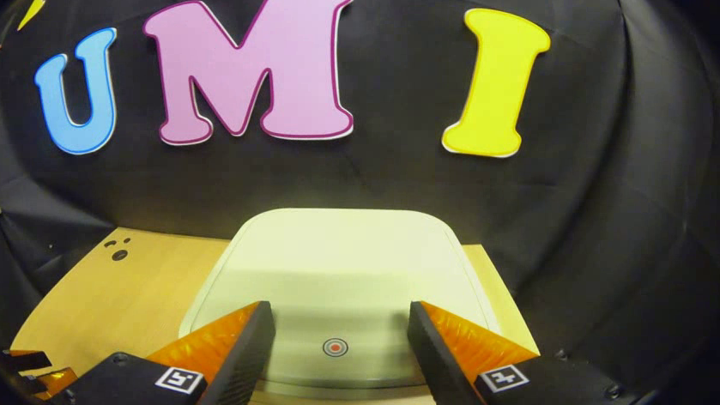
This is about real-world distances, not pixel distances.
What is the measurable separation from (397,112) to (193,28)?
366 mm

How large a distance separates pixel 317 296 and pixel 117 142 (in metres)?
0.573

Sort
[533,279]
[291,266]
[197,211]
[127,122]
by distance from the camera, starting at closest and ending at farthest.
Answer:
[291,266] → [127,122] → [197,211] → [533,279]

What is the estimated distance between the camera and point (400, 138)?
44.0 cm

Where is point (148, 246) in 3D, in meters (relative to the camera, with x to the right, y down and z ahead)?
(-0.607, 0.147, 0.617)

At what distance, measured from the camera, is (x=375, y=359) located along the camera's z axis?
133 millimetres

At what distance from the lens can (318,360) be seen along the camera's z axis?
0.130m

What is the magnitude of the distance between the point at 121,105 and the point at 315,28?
1.310ft

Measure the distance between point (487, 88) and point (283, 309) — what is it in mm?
436

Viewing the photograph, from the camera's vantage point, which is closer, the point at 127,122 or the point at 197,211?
the point at 127,122

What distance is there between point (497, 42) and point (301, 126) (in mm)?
354

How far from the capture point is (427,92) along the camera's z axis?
1.264ft

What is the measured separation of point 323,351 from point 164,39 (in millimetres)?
515

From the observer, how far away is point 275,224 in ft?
0.837

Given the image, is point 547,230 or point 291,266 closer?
point 291,266

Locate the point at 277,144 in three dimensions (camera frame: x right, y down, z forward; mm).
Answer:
(-137, -111, 439)

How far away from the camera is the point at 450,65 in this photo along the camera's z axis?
354mm

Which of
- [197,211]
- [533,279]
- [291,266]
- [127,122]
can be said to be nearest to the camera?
[291,266]

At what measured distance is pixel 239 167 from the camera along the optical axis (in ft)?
1.550

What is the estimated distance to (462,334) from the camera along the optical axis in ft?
0.364

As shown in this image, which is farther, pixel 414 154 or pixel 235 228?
pixel 235 228

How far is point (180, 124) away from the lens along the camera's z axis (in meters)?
0.393

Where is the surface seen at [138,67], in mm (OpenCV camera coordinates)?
(-379, -272, 304)
